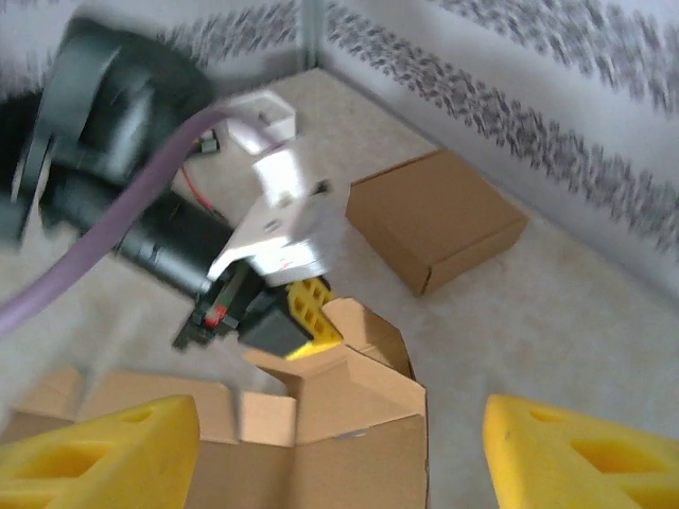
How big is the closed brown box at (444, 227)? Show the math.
True span ≈ 15.9 cm
Endpoints: (392, 168), (478, 264)
Span in pixels = √((478 - 392)² + (264 - 168)²) = 129 px
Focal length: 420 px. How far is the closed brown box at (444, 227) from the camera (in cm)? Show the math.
Distance from the camera = focal length · true span / span in pixels = 420 · 15.9 / 129 = 51.8 cm
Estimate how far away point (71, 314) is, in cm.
43.2
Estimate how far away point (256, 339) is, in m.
0.272
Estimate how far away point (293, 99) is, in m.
0.714
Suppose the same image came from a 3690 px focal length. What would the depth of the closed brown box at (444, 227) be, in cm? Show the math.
Distance from the camera = focal length · true span / span in pixels = 3690 · 15.9 / 129 = 454.8 cm
